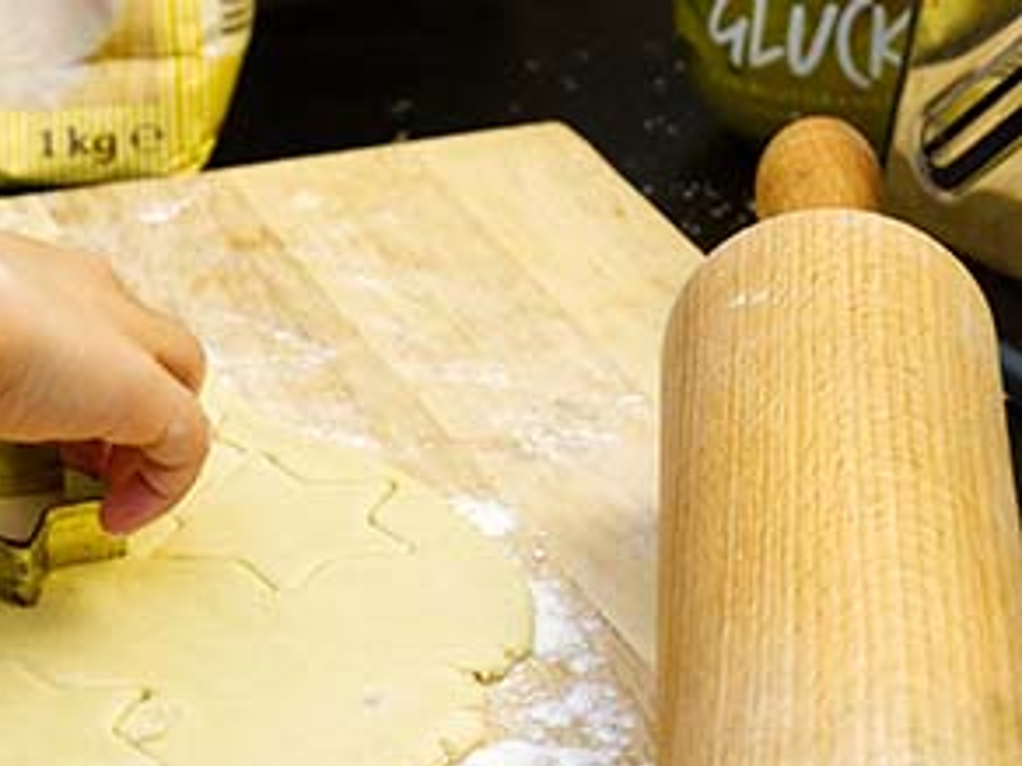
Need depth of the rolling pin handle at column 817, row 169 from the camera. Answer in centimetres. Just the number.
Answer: 99.9
